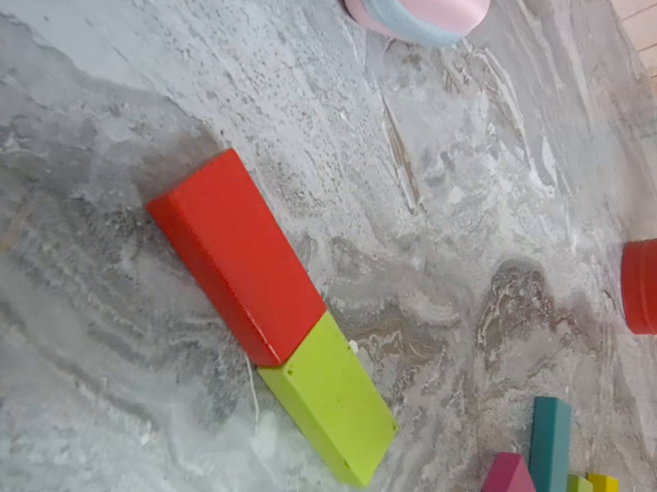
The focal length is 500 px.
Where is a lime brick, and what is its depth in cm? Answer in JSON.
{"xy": [322, 384], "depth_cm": 17.6}
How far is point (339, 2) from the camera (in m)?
0.212
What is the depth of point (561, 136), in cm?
39.1
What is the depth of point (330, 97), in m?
0.205
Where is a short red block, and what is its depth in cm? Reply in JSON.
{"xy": [213, 216], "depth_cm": 14.7}
